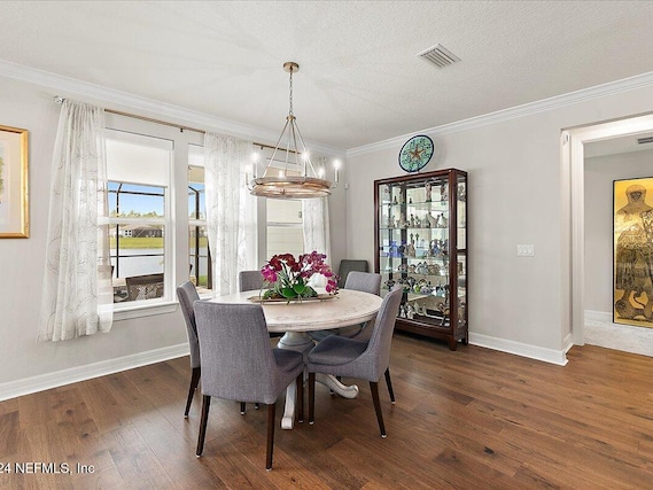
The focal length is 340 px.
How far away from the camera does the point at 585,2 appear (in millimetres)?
1985

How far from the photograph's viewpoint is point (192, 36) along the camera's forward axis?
2349mm

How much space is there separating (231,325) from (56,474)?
1.29 meters

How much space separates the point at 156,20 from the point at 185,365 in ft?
9.76

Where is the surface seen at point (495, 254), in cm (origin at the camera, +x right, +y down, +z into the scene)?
(195, 11, 390)

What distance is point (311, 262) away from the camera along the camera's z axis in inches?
106

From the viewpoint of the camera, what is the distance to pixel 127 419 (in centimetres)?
248

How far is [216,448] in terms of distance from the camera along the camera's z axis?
2.13m

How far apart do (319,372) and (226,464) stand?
745mm

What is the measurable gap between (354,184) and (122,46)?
3.48m

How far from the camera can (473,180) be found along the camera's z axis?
406cm

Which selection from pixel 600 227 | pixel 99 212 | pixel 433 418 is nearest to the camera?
pixel 433 418

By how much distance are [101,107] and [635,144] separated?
6156mm

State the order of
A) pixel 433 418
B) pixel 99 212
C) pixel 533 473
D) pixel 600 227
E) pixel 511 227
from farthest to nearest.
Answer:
pixel 600 227
pixel 511 227
pixel 99 212
pixel 433 418
pixel 533 473

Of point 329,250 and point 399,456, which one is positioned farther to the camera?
point 329,250

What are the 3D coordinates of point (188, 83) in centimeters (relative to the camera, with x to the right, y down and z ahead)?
(-121, -143, 307)

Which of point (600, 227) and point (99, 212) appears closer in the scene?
point (99, 212)

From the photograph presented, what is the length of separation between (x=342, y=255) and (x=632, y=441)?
153 inches

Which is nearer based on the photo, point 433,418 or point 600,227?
point 433,418

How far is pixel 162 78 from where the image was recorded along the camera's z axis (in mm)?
2987

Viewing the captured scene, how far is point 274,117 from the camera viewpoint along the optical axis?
12.8 feet

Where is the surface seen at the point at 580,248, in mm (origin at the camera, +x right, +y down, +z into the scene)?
(2993, 40, 3961)

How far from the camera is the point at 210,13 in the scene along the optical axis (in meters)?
2.10
